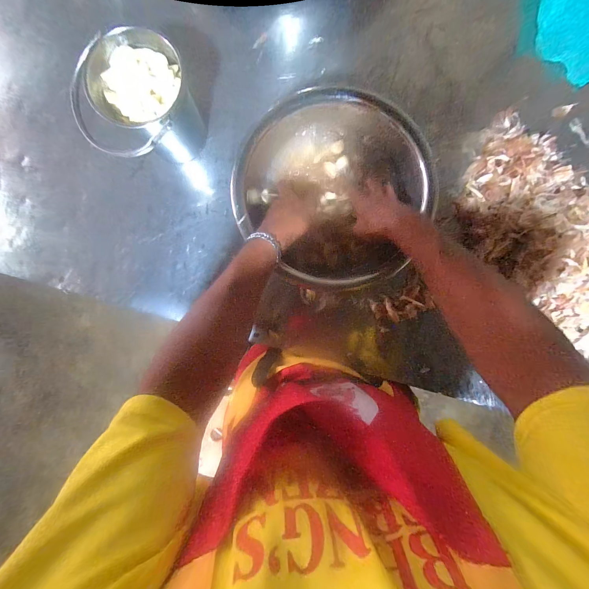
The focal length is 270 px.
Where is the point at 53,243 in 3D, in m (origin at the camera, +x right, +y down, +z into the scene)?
(-0.446, -0.095, 0.499)

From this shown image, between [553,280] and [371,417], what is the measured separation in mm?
421

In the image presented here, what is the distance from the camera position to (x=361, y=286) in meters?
0.487

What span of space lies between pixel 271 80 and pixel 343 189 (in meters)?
0.255

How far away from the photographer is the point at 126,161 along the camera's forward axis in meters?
0.486

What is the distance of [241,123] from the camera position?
0.495 meters

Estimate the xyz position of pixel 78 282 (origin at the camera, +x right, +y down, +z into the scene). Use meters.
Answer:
(-0.397, -0.022, 0.495)

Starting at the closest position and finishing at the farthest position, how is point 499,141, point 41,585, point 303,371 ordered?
point 41,585 < point 303,371 < point 499,141

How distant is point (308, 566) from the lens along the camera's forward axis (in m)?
0.138

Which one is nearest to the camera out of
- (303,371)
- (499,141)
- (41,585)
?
(41,585)

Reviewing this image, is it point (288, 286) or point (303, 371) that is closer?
point (303, 371)

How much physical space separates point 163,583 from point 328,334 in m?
0.381

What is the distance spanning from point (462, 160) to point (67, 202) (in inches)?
28.73

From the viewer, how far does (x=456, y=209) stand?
0.490 m

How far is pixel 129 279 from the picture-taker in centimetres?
49.3

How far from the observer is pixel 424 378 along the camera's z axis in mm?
487

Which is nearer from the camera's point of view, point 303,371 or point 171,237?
point 303,371

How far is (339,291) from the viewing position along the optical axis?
1.605 ft

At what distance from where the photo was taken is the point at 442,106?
1.624ft

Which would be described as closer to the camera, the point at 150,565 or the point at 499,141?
the point at 150,565

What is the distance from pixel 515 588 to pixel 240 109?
63.9cm

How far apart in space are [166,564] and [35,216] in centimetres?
61.2

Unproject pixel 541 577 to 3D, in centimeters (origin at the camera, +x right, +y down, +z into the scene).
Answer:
(12.5, 14.3, 13.7)
